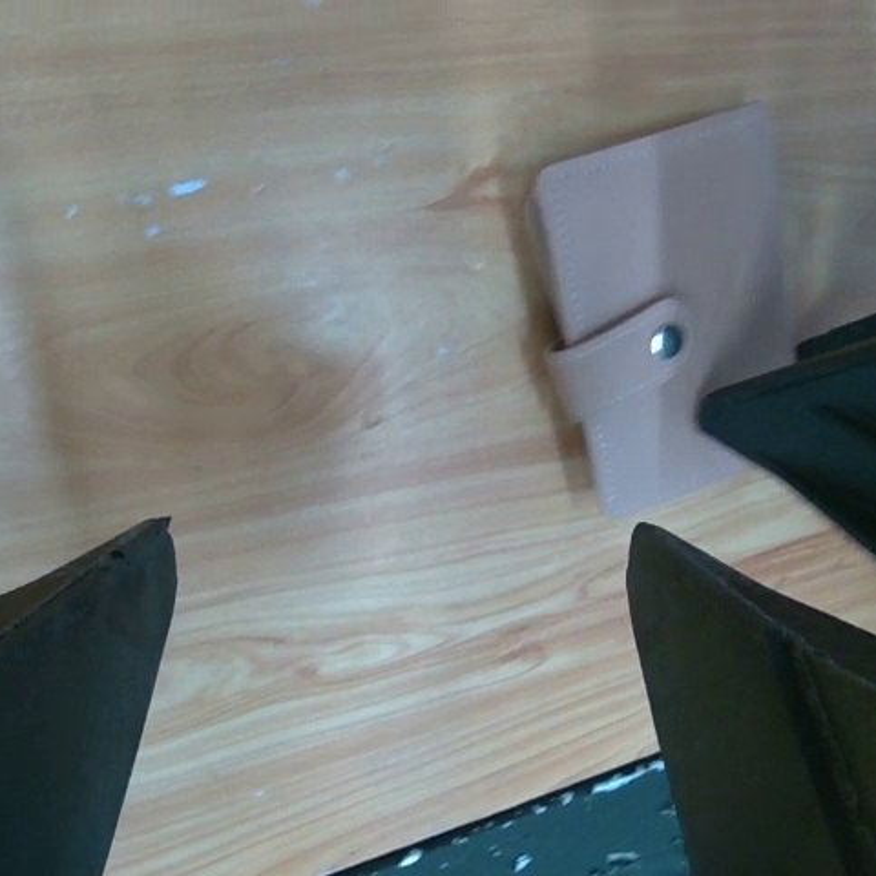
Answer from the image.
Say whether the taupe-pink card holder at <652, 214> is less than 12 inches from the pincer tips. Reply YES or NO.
YES
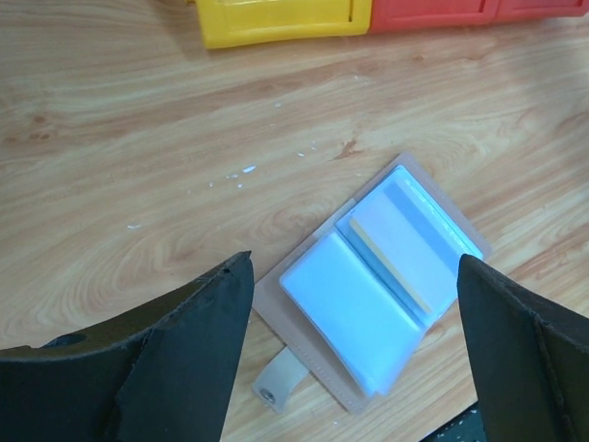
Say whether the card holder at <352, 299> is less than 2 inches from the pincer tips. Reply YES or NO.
NO
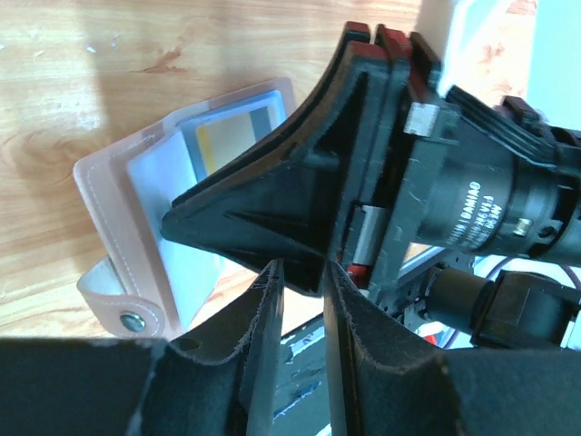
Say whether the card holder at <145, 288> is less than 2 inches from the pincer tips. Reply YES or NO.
NO
